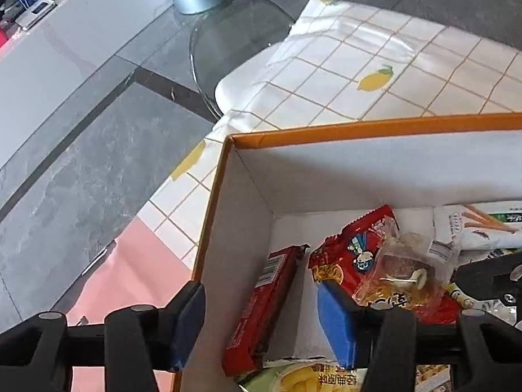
So the gripper opens to 0.05 m. Is the red bar narrow enough for it?
Yes.
Up or down in the image: which way must the red bar move to reach the white stick-snack pack?
Up.
To reach the red snack bag at pixel (348, 258), which way would the white stick-snack pack need to slide across the image, right or left?
Left.
Moving the white stick-snack pack horizontally to reach the red bar: right or left?
Left.
